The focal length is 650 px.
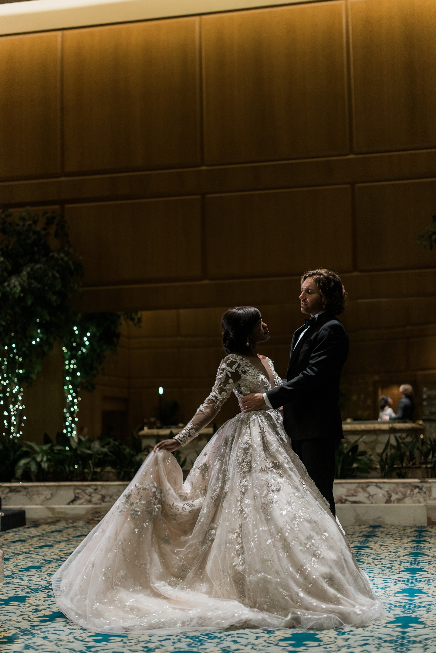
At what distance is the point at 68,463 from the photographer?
21.9 ft

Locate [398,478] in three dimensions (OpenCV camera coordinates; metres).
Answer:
(1.74, 1.46, 6.25)

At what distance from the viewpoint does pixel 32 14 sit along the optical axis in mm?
8049

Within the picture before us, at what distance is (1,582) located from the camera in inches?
150

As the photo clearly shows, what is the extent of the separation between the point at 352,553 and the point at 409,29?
6602mm

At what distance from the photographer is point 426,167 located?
7.41 meters

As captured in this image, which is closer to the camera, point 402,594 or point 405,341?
point 402,594

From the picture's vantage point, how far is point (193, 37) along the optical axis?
792 cm

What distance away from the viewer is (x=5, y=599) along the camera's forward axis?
3426 millimetres

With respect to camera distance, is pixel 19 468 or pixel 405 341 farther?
pixel 405 341

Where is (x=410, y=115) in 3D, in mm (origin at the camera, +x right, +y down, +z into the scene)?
(2225, -2425, 7443)

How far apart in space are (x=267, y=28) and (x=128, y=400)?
17.4 ft

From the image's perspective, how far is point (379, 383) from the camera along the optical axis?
29.4ft

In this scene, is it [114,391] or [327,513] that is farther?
[114,391]

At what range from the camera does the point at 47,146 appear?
821 centimetres

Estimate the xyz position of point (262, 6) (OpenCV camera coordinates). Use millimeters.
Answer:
(533, -3844, 7757)

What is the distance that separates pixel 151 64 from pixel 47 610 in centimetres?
668

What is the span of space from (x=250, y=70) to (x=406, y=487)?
5108 millimetres

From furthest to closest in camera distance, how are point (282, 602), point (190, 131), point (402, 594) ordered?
1. point (190, 131)
2. point (402, 594)
3. point (282, 602)

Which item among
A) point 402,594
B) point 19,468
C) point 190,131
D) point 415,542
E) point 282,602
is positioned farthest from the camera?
point 190,131

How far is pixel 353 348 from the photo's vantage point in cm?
911

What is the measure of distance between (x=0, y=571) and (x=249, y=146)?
5.57 m

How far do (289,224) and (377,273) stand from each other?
3.87 feet
